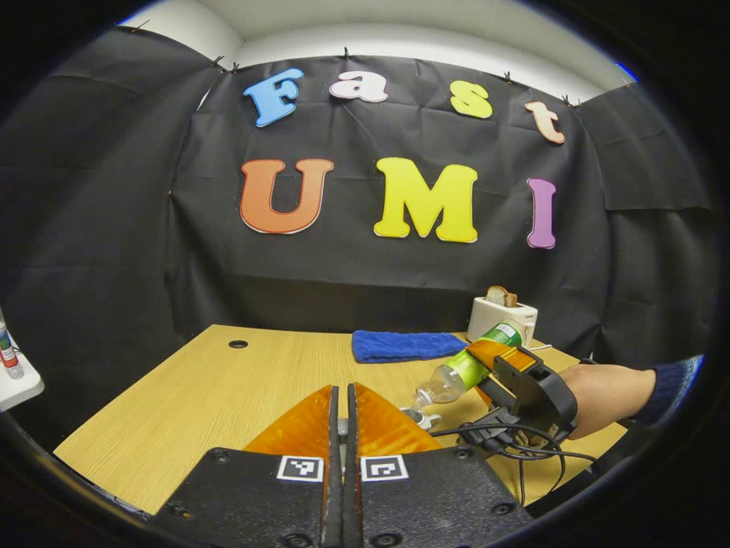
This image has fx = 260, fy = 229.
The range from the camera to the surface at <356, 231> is 77.1 centimetres.
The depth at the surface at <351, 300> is 76.9 centimetres.
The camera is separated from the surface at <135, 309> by 53.2 centimetres.
